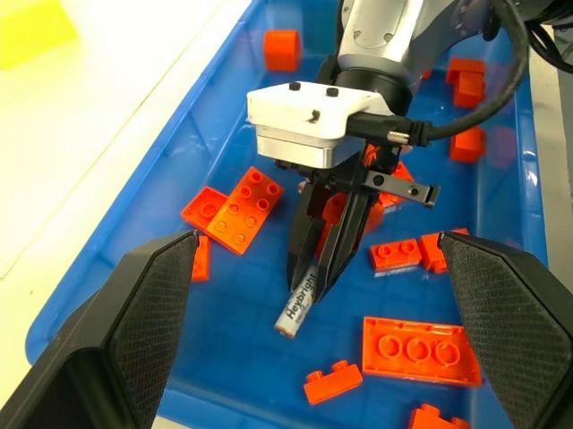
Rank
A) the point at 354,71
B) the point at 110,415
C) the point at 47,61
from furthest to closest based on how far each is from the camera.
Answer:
1. the point at 47,61
2. the point at 354,71
3. the point at 110,415

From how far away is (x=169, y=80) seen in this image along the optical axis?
36.9 centimetres

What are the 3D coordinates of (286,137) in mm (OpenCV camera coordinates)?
(0, -34, 149)

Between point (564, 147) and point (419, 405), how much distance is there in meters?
0.23

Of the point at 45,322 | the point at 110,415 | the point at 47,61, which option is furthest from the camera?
the point at 47,61

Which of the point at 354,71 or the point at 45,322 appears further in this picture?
the point at 354,71

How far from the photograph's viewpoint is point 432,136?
145 millimetres

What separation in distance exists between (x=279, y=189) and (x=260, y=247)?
0.04 metres

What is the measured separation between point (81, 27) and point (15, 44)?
85 millimetres

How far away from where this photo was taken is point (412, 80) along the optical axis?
0.19 m

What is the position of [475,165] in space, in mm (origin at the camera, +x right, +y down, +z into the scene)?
(143, -40, 262)

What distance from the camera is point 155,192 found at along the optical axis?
227 millimetres

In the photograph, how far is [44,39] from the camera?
41.8 cm

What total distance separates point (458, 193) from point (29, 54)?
495mm

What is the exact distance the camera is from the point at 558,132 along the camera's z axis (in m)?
0.28

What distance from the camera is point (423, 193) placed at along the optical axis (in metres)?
0.17

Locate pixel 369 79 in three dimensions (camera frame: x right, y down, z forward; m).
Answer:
(0.045, -0.074, 0.188)

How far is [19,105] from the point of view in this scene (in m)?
0.37

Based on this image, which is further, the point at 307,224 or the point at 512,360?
the point at 307,224

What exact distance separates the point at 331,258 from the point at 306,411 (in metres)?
0.08

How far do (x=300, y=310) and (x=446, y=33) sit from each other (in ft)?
0.56

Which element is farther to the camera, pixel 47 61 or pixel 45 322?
pixel 47 61

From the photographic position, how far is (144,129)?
328mm
